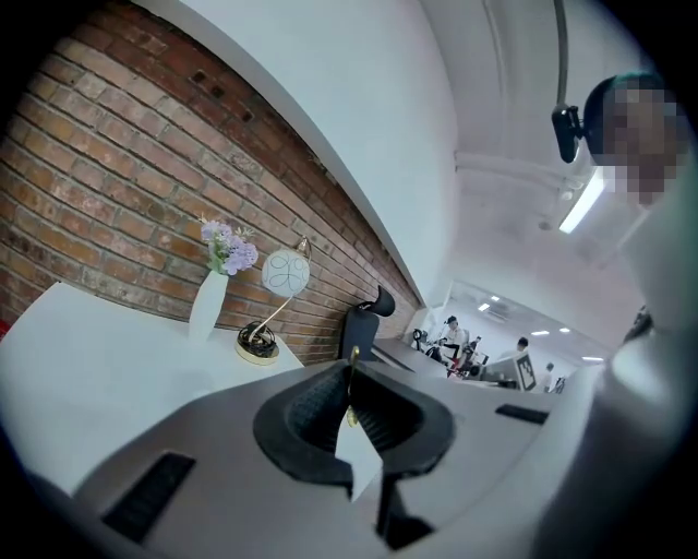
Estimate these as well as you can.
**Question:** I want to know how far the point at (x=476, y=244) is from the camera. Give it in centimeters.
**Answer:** 261.8 cm

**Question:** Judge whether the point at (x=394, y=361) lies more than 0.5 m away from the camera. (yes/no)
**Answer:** Yes

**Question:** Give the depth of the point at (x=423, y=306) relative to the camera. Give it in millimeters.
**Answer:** 2676 mm

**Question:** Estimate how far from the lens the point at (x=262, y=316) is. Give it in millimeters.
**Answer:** 605 mm

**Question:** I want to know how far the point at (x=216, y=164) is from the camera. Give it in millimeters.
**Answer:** 320 mm

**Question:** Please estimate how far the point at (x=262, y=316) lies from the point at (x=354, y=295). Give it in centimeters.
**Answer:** 60.2 cm

